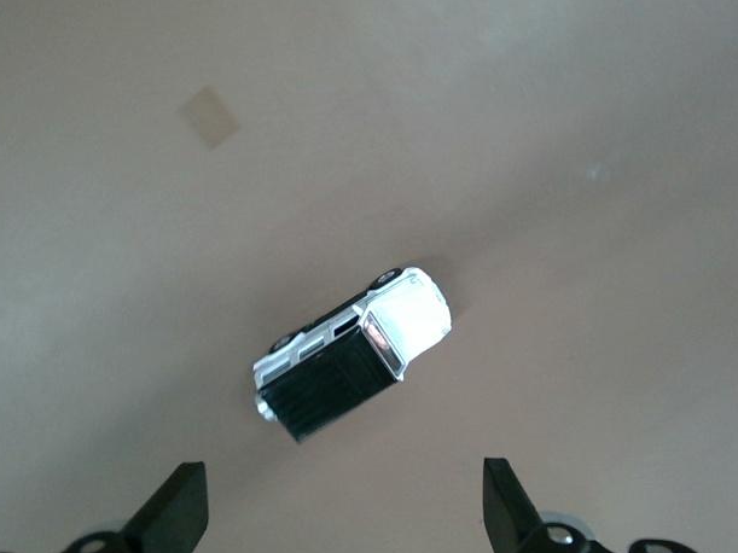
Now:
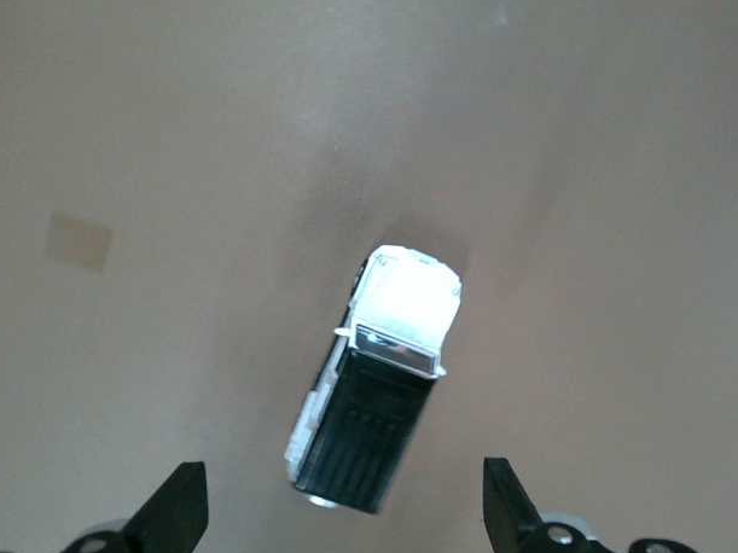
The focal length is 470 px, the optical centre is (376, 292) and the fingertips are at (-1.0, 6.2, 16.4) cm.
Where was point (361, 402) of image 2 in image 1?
[340, 365]
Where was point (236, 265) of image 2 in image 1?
[308, 210]
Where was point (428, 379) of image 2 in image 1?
[392, 378]
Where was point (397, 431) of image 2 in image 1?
[352, 398]
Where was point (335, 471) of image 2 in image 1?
[291, 397]
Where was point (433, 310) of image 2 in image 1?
[422, 333]
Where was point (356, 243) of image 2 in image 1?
[400, 252]
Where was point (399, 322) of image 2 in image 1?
[395, 327]
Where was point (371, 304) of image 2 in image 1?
[385, 304]
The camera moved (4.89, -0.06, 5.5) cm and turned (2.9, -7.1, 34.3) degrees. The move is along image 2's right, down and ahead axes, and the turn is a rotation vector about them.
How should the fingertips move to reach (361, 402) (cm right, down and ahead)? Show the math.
In image 1: (340, 365)
Lens distortion: small
Without the rotation = (340, 365) rotated by (-2.9, 7.1, -34.3) degrees = (450, 379)
Disparity in x = 450 - 361 = 89 px
Pixels from centre = 450 - 376 = 74 px
Depth = (focal length * move right - pixels from centre * move ahead) / disparity = (470 * 4.89 - 74 * 5.5) / 89 = (2298.3 - 407) / 89 = 1891.3 / 89 = 21.3 cm
Right of the camera = (x - centre x) * depth / focal length = (361 - 376) * 21.3 / 470 = -0.7 cm
Down from the camera = (y - centre y) * depth / focal length = (402 - 292) * 21.3 / 470 = 5.0 cm
From the fingertips = (right, down, depth) - fingertips = (-0.7, 5.0, 21.3) - (-1.0, 6.2, 16.4) = (0.3, -1.2, 4.9) cm
Would closing now pinch that exact spot? no
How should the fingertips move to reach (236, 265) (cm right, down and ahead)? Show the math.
In image 1: (308, 210)
Lens distortion: small
Without the rotation = (308, 210) rotated by (-2.9, 7.1, -34.3) degrees = (337, 269)
Disparity in x = 337 - 236 = 101 px
Pixels from centre = 337 - 376 = -39 px
Depth = (focal length * move right - pixels from centre * move ahead) / disparity = (470 * 4.89 - (-39) * 5.5) / 101 = (2298.3 - (-214.5)) / 101 = 2512.8 / 101 = 24.9 cm
Right of the camera = (x - centre x) * depth / focal length = (236 - 376) * 24.9 / 470 = -7.4 cm
Down from the camera = (y - centre y) * depth / focal length = (265 - 292) * 24.9 / 470 = -1.4 cm
From the fingertips = (right, down, depth) - fingertips = (-7.4, -1.4, 24.9) - (-1.0, 6.2, 16.4) = (-6.4, -7.6, 8.5) cm
Would closing now pinch that exact spot? no
